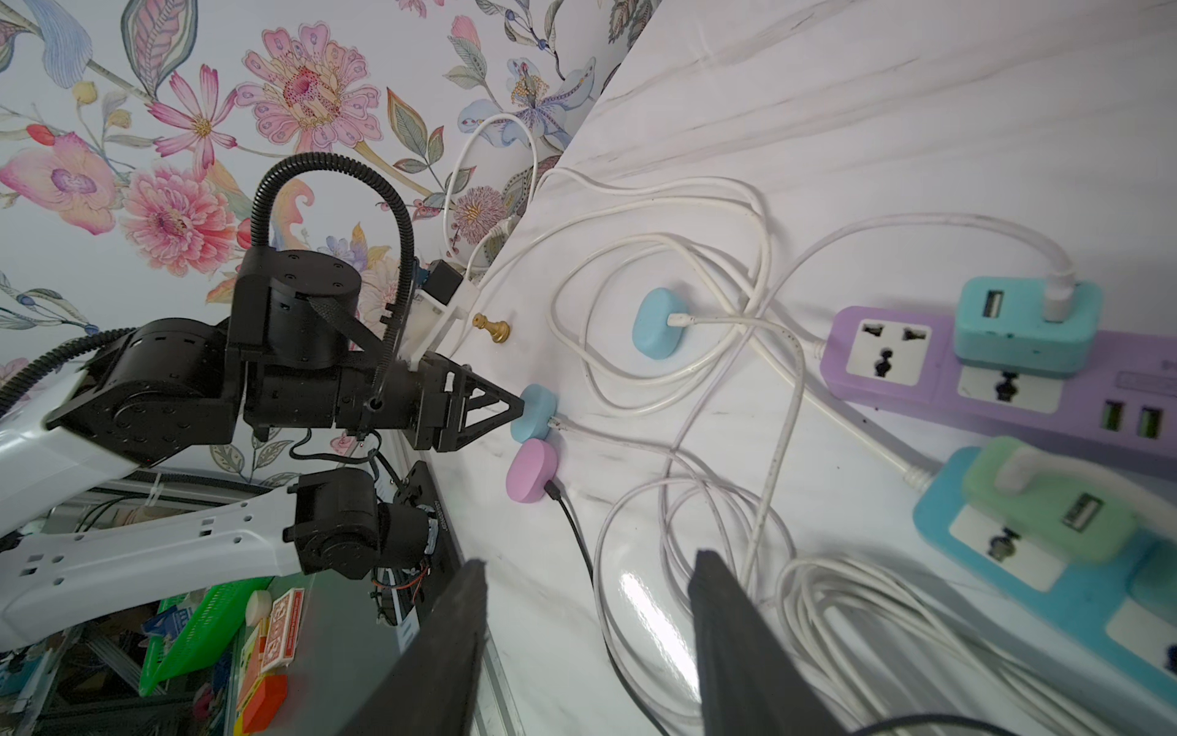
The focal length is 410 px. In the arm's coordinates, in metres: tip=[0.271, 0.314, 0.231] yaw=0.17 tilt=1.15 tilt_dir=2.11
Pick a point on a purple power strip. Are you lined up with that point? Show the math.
Purple power strip: pixel (1011, 405)
Spot straight below the gripper: (805, 613)
Error right in the picture ≈ 0.116 m
Error up in the picture ≈ 0.077 m
Picture right, in the arm's axes = (cos(yaw), sin(yaw)) = (cos(0.17), sin(0.17)) = (0.986, 0.169)
Picture up, in the arm's axes = (-sin(yaw), cos(yaw)) = (-0.169, 0.986)
Move = error right × picture right + error up × picture up = 0.116 × (0.986, 0.169) + 0.077 × (-0.169, 0.986) = (0.101, 0.096) m
Goal = tip + move = (0.271, 0.314) + (0.101, 0.096) = (0.372, 0.410) m
Distance to move = √(0.101² + 0.096²) = 0.139 m
Lined up (within 0.02 m)? 0.139 ≥ 0.02, so no
